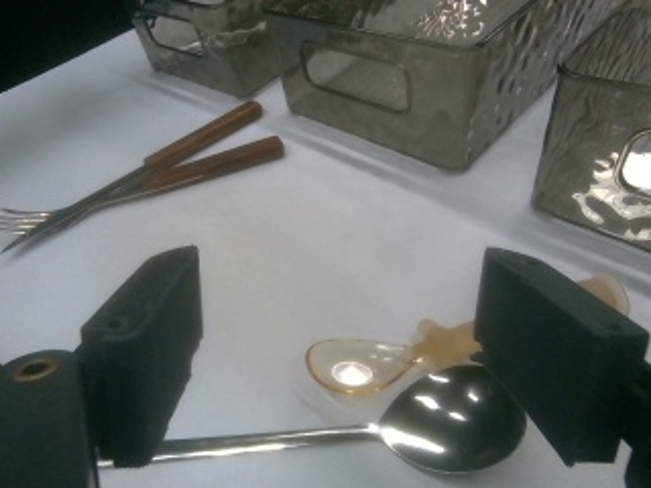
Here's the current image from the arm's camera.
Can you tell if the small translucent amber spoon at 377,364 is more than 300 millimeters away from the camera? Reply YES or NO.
NO

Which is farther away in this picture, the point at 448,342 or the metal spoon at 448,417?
the point at 448,342

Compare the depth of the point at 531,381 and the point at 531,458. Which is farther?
the point at 531,458

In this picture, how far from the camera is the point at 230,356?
203 millimeters

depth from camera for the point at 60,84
448 millimeters

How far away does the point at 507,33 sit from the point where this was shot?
224 millimeters

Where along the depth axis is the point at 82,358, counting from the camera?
66 millimeters

